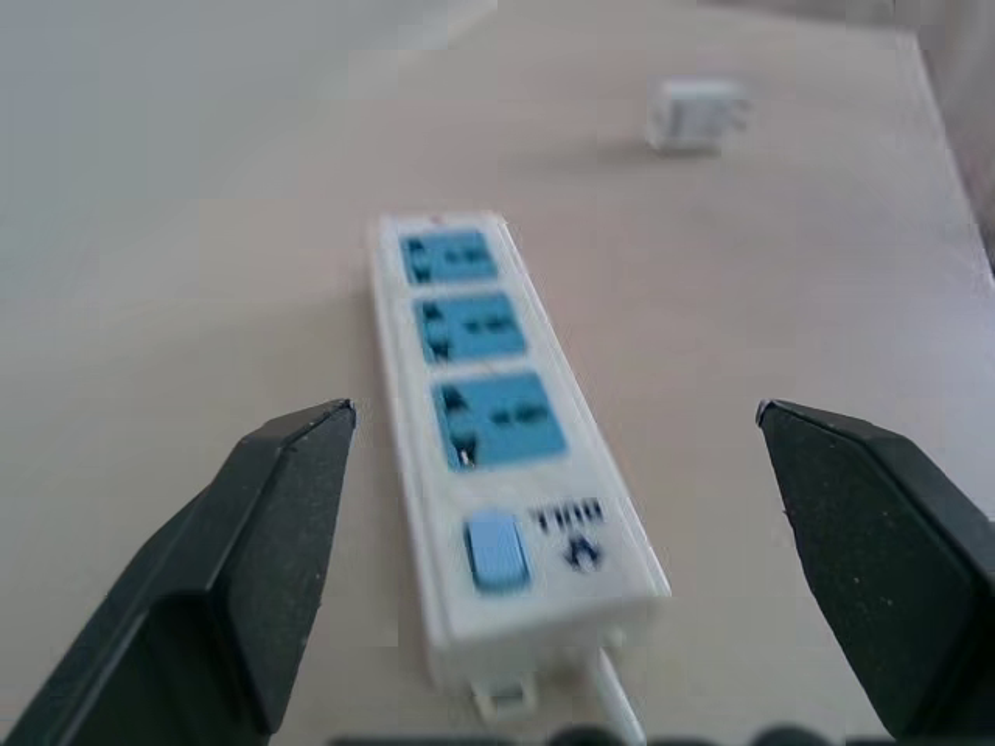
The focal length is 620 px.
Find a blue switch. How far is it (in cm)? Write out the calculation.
Location: (499, 563)
Edge pixels: (470, 557), (521, 545)
Size in the image = sqrt((521 - 470)^2 + (557 - 545)^2) = 52 px
Physical size: about 1.3 cm
Distance from the camera = focal length * physical size / size in the image = 620 * 1.3 / 52 = 15.5 cm
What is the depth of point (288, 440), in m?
0.079
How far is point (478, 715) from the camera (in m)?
0.155
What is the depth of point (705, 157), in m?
0.392
